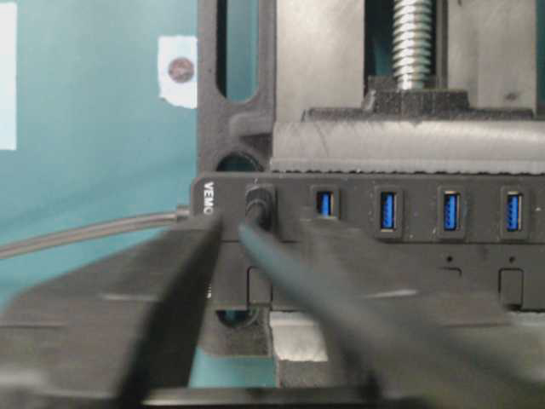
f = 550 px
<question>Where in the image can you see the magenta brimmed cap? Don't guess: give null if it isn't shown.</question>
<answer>null</answer>
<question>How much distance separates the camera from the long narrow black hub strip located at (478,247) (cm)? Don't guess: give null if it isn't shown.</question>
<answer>18.1 centimetres</answer>
